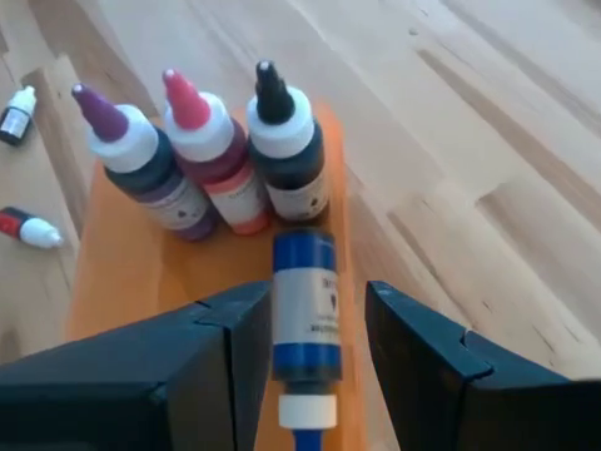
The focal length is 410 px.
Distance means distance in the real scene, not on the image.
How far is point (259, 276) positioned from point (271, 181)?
7.5cm

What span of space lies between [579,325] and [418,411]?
0.182 metres

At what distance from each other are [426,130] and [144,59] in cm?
22.7

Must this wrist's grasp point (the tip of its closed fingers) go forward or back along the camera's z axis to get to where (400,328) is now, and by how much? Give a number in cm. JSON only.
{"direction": "back", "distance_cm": 2.8}

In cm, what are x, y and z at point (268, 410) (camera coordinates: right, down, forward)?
(-1.7, 9.7, 21.1)

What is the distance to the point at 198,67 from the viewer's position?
0.313 meters

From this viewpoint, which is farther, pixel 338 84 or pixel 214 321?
pixel 338 84

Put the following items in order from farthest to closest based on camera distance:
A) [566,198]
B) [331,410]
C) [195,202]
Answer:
[566,198]
[195,202]
[331,410]

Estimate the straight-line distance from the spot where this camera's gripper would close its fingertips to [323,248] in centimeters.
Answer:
10.0

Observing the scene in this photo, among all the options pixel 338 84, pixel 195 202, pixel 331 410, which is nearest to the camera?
pixel 331 410

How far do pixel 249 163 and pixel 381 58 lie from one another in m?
0.160

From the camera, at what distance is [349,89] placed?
286 mm

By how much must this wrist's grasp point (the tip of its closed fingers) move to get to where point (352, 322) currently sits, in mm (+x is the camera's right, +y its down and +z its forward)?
(22, 35, 115)

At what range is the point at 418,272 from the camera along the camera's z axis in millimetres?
232

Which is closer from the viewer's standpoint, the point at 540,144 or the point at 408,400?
the point at 408,400

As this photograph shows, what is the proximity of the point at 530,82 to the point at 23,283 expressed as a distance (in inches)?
14.12

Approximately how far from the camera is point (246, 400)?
70mm

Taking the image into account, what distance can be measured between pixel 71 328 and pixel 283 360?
14.3 cm

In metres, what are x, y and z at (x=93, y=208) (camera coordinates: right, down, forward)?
(-0.142, -0.012, 0.273)

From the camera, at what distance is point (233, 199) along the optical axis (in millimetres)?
201

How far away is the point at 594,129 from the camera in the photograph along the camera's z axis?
25.1 centimetres

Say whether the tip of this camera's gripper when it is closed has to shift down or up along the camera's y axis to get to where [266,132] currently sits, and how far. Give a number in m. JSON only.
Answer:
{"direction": "up", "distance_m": 0.056}

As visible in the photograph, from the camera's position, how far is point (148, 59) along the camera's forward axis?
0.323 meters

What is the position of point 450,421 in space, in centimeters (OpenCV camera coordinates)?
(2.4, 3.1, 6.4)

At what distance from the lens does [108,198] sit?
0.274m

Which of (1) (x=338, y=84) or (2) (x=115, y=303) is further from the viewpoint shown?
(1) (x=338, y=84)

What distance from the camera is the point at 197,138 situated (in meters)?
0.166
